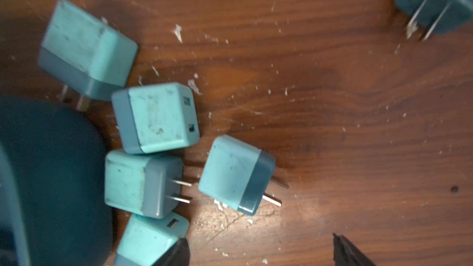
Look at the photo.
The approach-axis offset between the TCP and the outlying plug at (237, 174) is 3.5 centimeters.
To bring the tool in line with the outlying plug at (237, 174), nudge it left.
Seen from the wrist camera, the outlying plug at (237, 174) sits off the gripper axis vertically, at 2.2 centimeters up.
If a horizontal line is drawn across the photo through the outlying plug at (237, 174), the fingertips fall below it.
